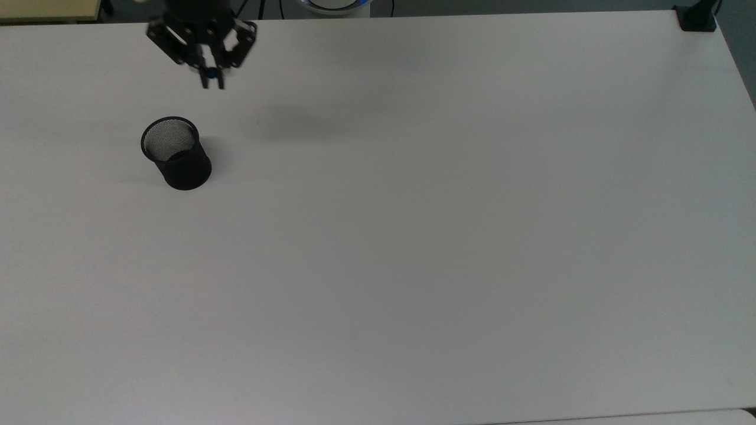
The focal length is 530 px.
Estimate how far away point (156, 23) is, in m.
0.632
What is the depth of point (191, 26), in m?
0.627
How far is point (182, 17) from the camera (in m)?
0.590
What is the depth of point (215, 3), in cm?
58.8
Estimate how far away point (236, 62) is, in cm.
67.7
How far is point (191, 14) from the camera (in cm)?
58.6
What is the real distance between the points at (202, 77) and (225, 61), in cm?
4.3
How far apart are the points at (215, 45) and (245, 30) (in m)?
0.041
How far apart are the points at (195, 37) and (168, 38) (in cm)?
3.8
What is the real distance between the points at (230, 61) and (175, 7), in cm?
10.5
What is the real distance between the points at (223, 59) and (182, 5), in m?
0.103
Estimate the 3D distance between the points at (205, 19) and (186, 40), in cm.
5.8
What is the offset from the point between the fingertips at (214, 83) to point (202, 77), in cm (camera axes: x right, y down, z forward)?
-0.8, -0.3, -2.4
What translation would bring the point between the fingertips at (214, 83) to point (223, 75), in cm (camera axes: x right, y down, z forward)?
1.9, -0.5, -2.0
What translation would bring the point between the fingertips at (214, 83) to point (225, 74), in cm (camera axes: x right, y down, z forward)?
2.2, -0.7, -2.1
